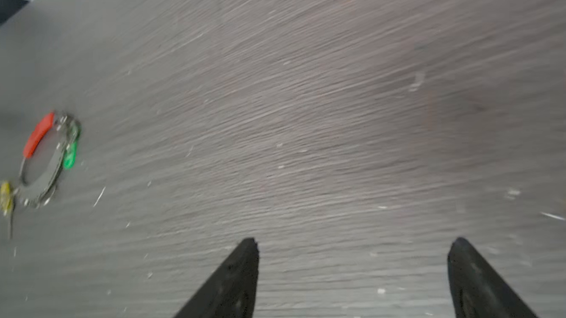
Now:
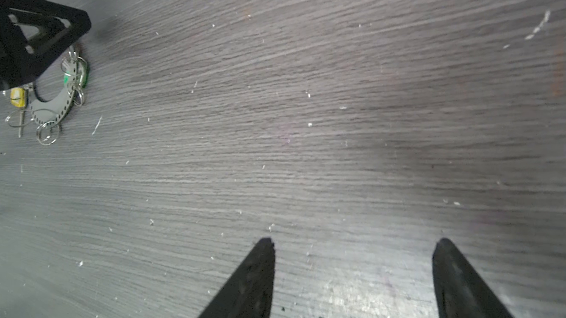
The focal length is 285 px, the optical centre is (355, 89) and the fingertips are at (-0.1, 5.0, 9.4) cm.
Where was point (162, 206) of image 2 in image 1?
[160, 258]
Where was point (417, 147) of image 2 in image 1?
[354, 171]
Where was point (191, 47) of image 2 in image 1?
[187, 119]
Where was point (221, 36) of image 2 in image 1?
[212, 108]
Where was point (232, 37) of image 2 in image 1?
[221, 108]
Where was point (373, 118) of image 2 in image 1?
[324, 155]
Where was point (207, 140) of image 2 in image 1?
[200, 192]
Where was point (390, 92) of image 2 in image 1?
[334, 135]
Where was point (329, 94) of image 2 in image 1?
[294, 142]
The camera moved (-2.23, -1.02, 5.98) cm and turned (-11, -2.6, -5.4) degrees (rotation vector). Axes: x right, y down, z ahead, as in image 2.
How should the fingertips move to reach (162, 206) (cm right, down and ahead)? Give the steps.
Match in image 1: (160, 258)
Lens distortion: small, but non-square pixels can throw off triangulation
Estimated depth ≈ 20.5 cm
Right of the camera ≈ -13.8 cm
Down from the camera ≈ 7.9 cm
Offset = (right, down, depth) − fingertips = (-13.8, 7.9, 20.5) − (-0.1, 5.0, 9.4) = (-13.7, 2.9, 11.1) cm
Between the fingers? no
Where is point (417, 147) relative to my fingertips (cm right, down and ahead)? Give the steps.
Match in image 1: (354, 171)
Lens distortion: small
Corrected for the turn = (354, 171) rotated by (11, 2.6, 5.4) degrees = (362, 114)
Shift in x = 362 − 417 = -55 px
Pixels from centre = 362 − 355 = 7 px
Depth = (focal length × move right − pixels from centre × move ahead) ÷ shift = (285 × (-2.23) − 7 × 5.98) ÷ (-55) = (-635.55 − 41.86) ÷ (-55) = -677.41 ÷ (-55) = 12.3 cm
Right of the camera ≈ 2.7 cm
Down from the camera ≈ 2.3 cm
Offset = (right, down, depth) − fingertips = (2.7, 2.3, 12.3) − (-0.1, 5.0, 9.4) = (2.8, -2.7, 2.9) cm
Between the fingers? no
